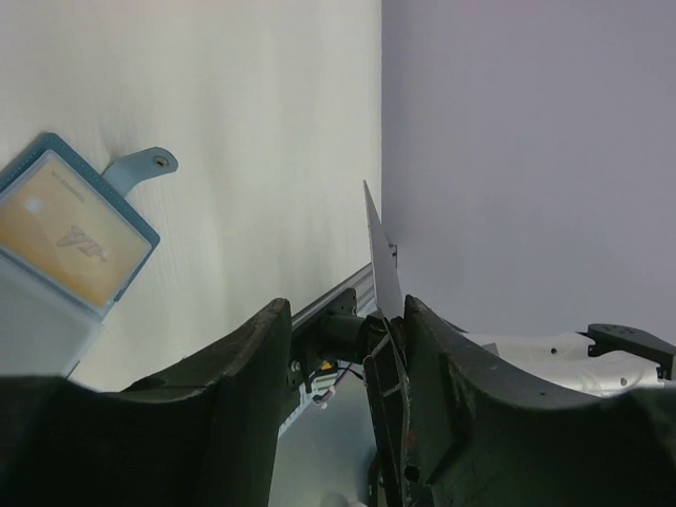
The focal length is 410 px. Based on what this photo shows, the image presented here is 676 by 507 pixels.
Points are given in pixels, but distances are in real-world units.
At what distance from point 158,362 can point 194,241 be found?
10.4 centimetres

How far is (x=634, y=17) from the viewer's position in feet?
1.87

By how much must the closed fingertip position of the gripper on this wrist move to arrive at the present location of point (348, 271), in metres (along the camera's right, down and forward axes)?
(0.006, 0.009, 0.498)

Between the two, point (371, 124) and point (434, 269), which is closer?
point (371, 124)

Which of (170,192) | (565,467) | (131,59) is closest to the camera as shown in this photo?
(565,467)

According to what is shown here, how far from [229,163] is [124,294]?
0.15 metres

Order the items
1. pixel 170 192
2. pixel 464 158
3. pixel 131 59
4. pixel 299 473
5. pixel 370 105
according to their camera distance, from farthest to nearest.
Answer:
pixel 464 158
pixel 370 105
pixel 299 473
pixel 170 192
pixel 131 59

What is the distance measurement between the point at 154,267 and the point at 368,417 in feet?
1.97

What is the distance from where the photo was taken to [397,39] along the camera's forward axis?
2.350 feet

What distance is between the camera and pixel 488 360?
0.09m

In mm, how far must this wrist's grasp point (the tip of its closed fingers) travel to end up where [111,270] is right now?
206

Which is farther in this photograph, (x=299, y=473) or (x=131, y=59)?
(x=299, y=473)

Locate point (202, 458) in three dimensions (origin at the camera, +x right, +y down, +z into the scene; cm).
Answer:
(-2.1, 3.1, 6.1)

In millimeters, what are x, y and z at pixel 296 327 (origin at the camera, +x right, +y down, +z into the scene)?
(-59, 92, 515)

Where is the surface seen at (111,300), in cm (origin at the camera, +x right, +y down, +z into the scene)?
(-16.2, 3.2, 28.5)

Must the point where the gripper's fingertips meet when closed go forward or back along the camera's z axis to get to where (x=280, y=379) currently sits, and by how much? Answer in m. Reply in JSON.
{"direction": "back", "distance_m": 0.025}

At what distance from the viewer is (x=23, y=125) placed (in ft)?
0.75

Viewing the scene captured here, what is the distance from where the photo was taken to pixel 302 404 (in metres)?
0.55

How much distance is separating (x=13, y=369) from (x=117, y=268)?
82mm

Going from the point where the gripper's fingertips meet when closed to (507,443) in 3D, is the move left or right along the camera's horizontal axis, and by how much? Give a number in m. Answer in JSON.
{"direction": "right", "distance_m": 0.020}

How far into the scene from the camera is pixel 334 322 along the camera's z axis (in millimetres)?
550

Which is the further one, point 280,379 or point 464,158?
point 464,158

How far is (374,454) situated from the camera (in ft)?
2.82

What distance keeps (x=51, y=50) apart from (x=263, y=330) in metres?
0.24

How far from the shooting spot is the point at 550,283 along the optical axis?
0.71 m

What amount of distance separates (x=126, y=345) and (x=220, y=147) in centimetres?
18.5

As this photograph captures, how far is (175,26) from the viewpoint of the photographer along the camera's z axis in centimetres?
31.5
